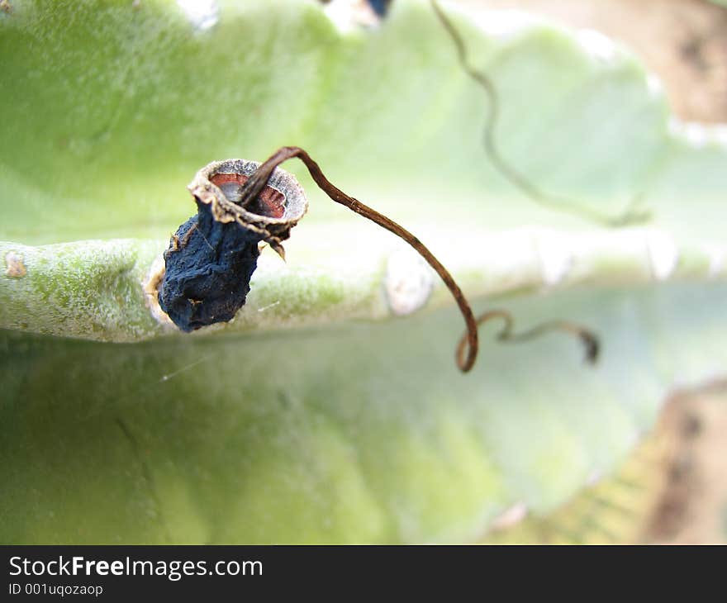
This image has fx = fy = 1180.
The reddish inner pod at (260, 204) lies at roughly 12.7 centimeters from the camera.
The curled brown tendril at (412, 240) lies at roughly 13.6 centimeters from the camera.
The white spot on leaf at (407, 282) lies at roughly 16.7 centimeters from the camera.
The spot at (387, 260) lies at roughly 16.8 centimeters from the camera.
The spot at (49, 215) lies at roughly 15.7 centimeters from the camera.
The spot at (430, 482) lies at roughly 19.6 centimeters from the camera.
